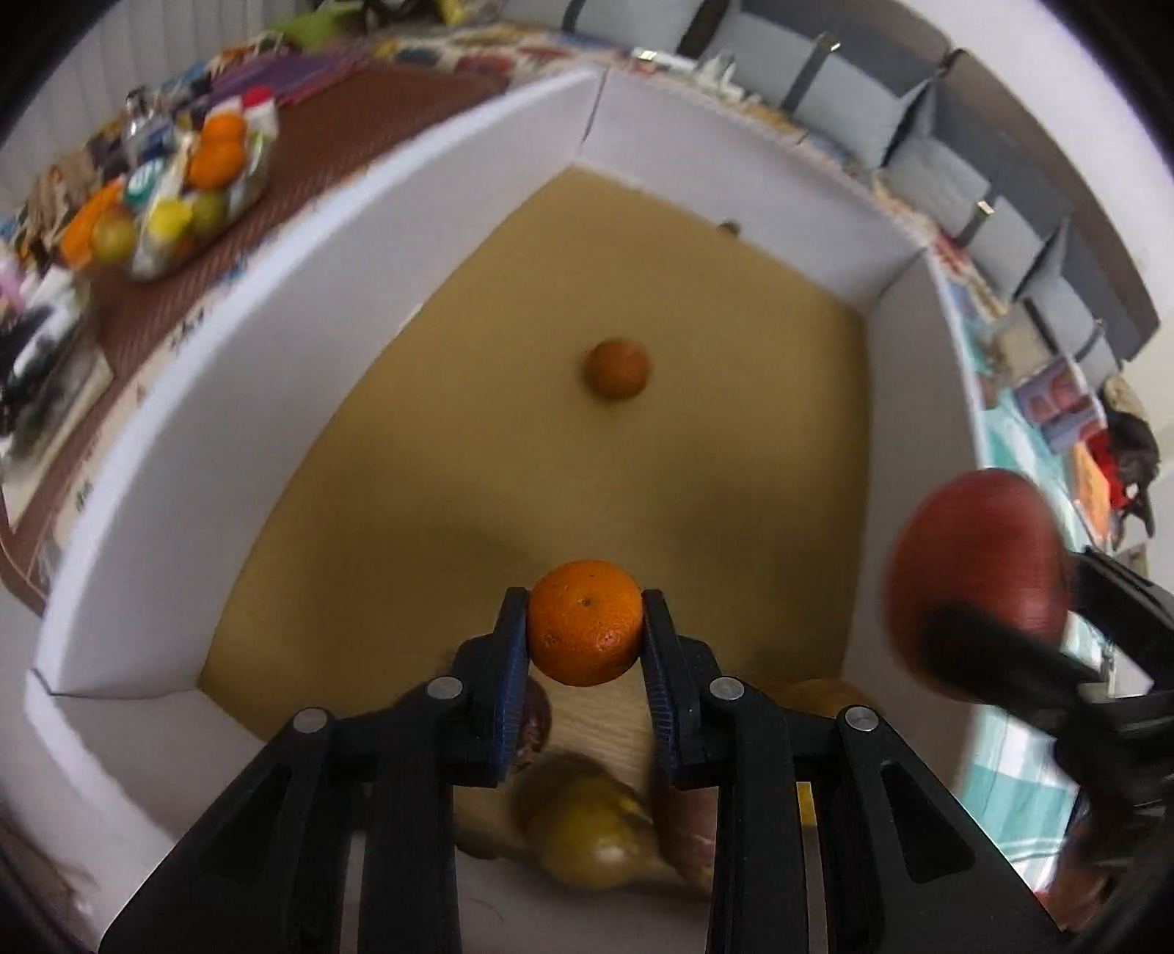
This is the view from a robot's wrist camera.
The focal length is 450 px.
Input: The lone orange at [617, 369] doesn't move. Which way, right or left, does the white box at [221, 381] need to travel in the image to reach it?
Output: Right
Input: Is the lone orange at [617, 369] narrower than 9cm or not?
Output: Yep
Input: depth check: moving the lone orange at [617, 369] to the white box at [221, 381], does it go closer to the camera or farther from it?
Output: Closer
